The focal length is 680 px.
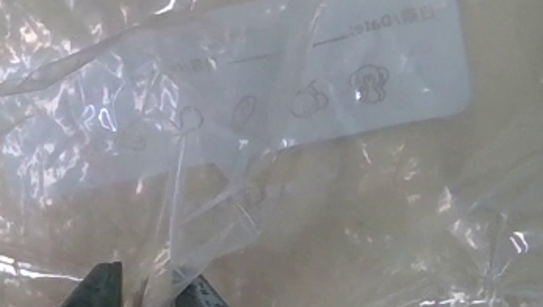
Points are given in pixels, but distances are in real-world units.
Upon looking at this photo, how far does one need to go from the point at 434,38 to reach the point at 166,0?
2.75 inches

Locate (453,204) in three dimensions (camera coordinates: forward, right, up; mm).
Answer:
(186, 45, -13)

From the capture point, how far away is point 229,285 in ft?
0.608

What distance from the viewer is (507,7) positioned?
183 millimetres

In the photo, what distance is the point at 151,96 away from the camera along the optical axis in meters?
0.179

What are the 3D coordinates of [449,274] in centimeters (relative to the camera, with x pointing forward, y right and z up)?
(18.8, 4.5, -3.1)

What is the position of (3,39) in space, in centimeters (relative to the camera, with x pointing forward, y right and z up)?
(17.6, -7.3, 3.1)

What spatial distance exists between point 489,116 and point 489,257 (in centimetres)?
3.6

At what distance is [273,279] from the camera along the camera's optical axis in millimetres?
186

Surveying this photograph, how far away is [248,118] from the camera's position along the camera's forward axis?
182mm

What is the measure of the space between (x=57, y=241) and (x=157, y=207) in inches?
1.15

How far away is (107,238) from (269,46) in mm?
67

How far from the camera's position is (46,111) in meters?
0.177

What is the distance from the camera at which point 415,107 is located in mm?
184

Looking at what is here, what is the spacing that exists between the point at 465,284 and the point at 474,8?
0.071 m

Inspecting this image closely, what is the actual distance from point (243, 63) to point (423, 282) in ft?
0.241

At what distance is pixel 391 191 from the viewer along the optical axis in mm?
185

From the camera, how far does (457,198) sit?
18.6cm
